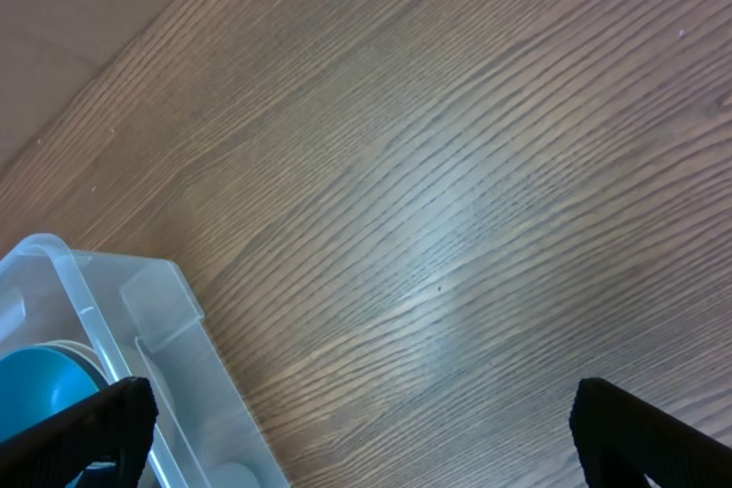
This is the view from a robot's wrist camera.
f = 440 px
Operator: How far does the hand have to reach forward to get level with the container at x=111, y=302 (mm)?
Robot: 212 millimeters or so.
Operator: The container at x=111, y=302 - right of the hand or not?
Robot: nope
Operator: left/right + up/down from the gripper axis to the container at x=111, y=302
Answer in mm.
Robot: Go 189 millimeters to the left and 110 millimeters down.
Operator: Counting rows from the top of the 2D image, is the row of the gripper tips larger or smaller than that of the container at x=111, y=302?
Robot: The row number is larger for the gripper tips.
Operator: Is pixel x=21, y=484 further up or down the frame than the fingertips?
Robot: In the frame, pixel x=21, y=484 appears further down.
